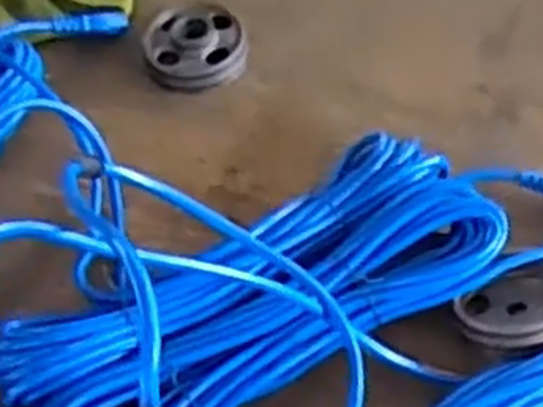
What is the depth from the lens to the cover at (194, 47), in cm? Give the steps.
Edge pixels: (142, 47), (248, 47)
Actual span across the line of sight ≈ 9.2 cm
Apparent span = 248 − 142 = 106 px
Focal length ≈ 1010 px
Distance = focal length × actual span / apparent span = 1010 × 9.2 / 106 = 87.7 cm
